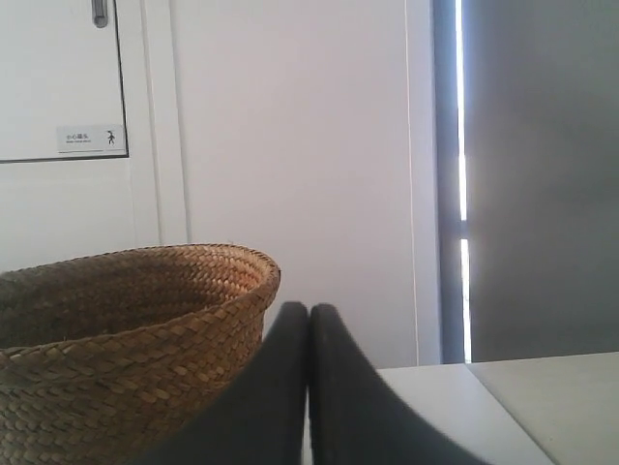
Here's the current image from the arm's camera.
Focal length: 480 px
Of the spot at pixel [425, 322] and the spot at pixel [205, 256], the shallower in depth is the spot at pixel [205, 256].
The image puts the spot at pixel [292, 159] at a depth of 0.976 m.
The Euclidean distance from the spot at pixel [418, 243] to the spot at pixel [425, 322] measures 0.172 m.
From the lens, the spot at pixel [448, 108] is about 0.962 m away.
Relative to the camera, the spot at pixel [110, 65] sits at a depth of 0.935 m.
The spot at pixel [104, 203] sits 0.963 m from the camera.
